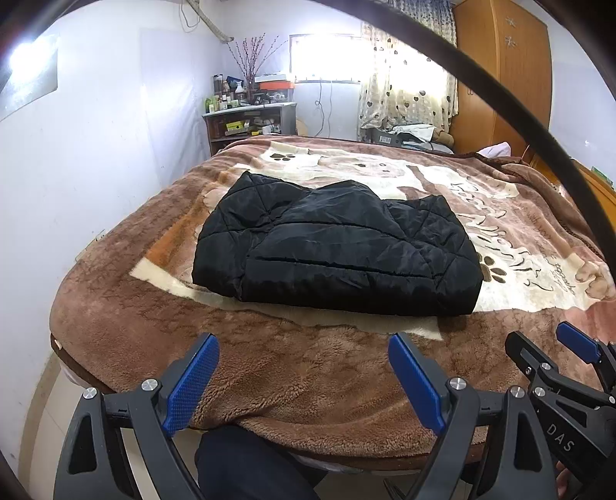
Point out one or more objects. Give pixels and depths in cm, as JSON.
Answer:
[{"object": "cluttered shelf", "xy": [246, 119], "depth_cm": 184.1}, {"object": "black quilted jacket", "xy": [335, 246], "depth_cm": 39.5}]

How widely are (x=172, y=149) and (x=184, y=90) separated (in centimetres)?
54.6

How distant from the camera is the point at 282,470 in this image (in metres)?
0.229

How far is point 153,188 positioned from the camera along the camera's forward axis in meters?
1.443

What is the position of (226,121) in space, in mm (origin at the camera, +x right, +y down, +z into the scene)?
(-747, -1397, 1832)

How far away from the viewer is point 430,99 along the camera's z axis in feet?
5.083

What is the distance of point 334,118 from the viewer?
6.440ft

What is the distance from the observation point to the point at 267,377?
0.303 metres

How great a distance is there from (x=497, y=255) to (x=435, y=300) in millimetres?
404

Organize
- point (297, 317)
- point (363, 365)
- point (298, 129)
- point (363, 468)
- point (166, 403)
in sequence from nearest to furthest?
1. point (166, 403)
2. point (363, 468)
3. point (363, 365)
4. point (297, 317)
5. point (298, 129)

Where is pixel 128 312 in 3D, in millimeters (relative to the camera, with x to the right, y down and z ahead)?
(-337, 82, 353)

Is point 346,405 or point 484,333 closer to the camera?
point 346,405

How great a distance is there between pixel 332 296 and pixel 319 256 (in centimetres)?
6.8

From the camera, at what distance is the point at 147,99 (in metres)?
1.067

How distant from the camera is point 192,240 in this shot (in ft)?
1.793

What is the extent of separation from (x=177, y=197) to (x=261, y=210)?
40.4 centimetres

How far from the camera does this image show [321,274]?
14.59 inches

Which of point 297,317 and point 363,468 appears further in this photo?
point 297,317
